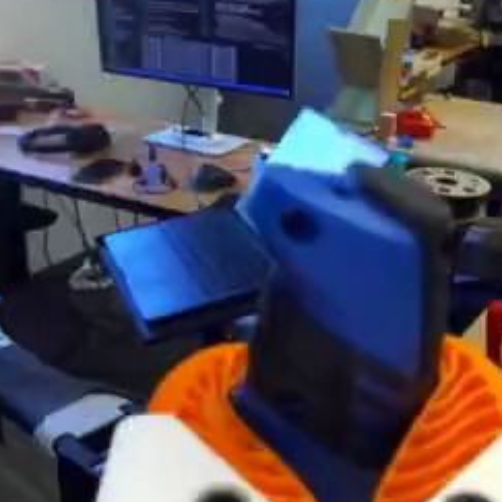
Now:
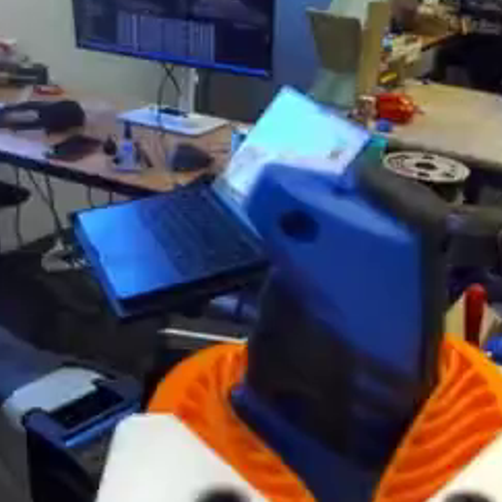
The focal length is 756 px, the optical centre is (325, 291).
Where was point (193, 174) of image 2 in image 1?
[216, 194]
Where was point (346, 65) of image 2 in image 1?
[366, 81]
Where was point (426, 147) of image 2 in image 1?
[447, 162]
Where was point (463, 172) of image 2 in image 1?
[485, 186]
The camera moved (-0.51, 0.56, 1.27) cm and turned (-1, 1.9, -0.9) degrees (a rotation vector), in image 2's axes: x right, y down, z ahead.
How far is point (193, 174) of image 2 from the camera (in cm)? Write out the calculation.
In image 1: (216, 194)
Lens distortion: small
With the camera's turn undone = (216, 194) rotated by (1, -1.9, 0.9) degrees = (192, 178)
Disparity in y = 178 - 174 = 4 px, too small to triangulate
Estimated depth ≈ 163.9 cm
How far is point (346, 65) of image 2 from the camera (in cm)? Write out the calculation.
In image 1: (366, 81)
Lens distortion: small
With the camera's turn undone = (366, 81) rotated by (1, -1.9, 0.9) degrees = (344, 67)
Disparity in x = 344 - 346 = -2 px, too small to triangulate
Estimated depth ≈ 226.3 cm
